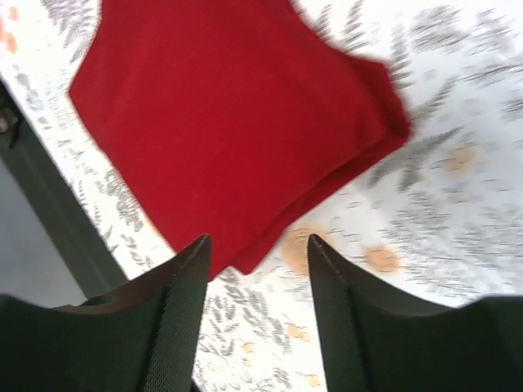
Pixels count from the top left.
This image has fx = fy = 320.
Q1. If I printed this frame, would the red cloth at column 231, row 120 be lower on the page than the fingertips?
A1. No.

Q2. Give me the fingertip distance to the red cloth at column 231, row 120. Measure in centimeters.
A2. About 12 cm.

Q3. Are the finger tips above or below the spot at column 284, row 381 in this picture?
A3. Above.

